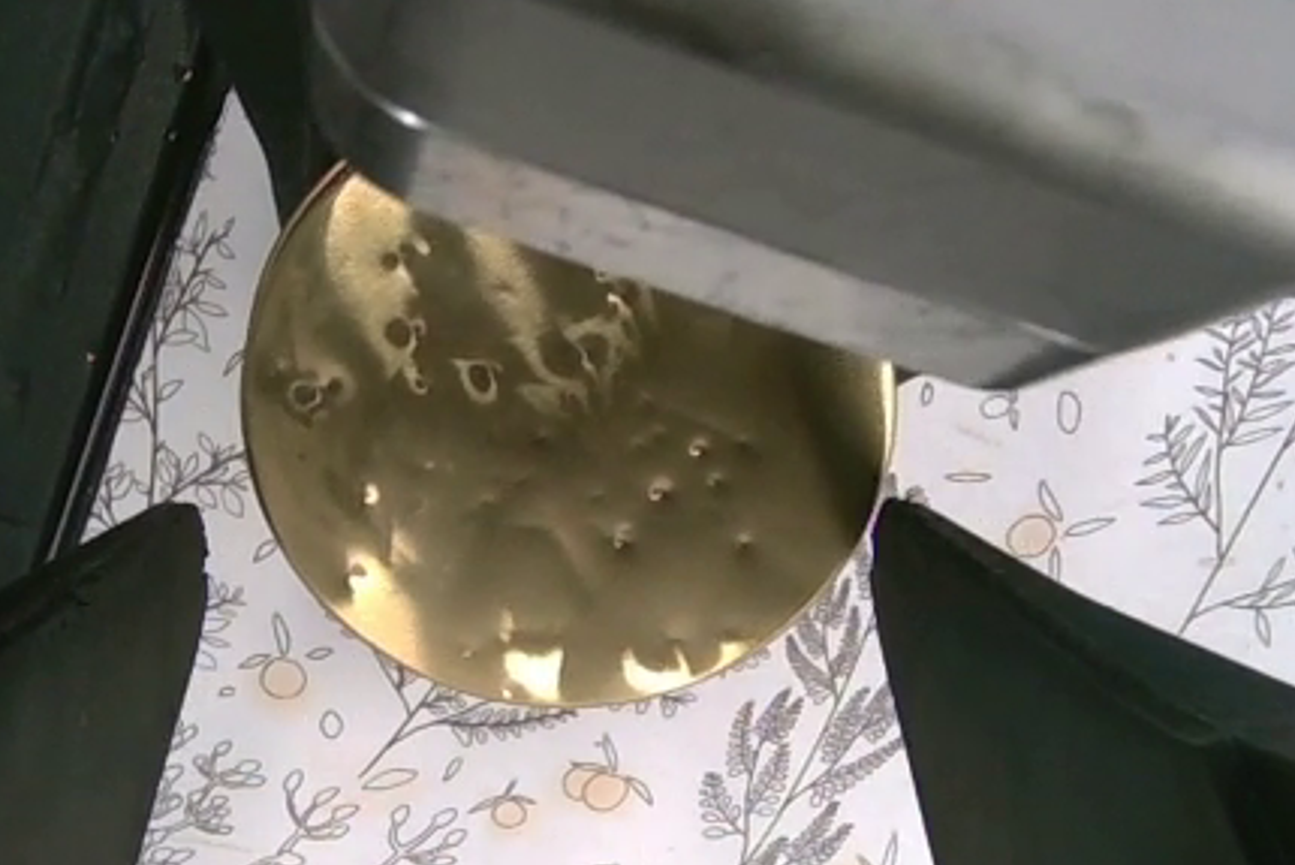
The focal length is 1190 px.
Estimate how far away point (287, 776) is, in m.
0.241
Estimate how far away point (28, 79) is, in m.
0.200
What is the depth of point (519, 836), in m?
0.246
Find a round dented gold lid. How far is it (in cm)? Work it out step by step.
Pixel: (564, 483)
Opposite edges: (246, 374), (826, 584)
Apparent span = √((826 - 246)² + (584 - 374)²) = 617 px
Actual span ≈ 8.0 cm
Depth = focal length · actual span / apparent span = 1190 · 8.0 / 617 = 15.4 cm
